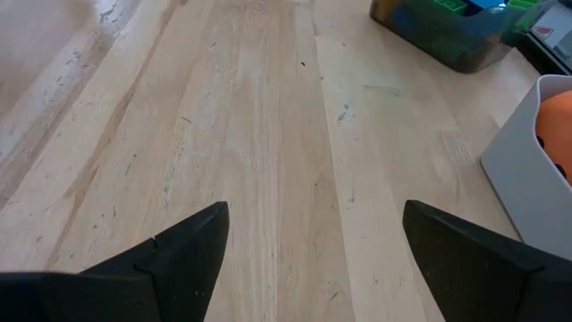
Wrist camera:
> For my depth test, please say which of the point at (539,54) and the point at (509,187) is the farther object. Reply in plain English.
Looks like the point at (539,54).
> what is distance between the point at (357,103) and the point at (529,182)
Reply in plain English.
Close to 160mm.
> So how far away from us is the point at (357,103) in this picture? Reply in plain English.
It's about 304mm away.
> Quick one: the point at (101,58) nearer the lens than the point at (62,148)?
No
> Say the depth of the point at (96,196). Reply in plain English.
207mm or so.
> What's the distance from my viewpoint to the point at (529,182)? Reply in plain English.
Roughly 212mm.
